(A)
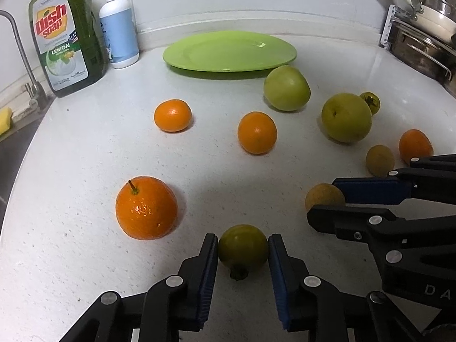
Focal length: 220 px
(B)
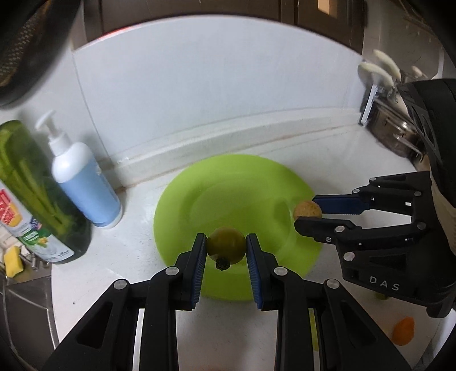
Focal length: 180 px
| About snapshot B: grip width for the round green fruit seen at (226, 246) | 0.03 metres |
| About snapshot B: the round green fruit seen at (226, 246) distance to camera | 0.11 metres |
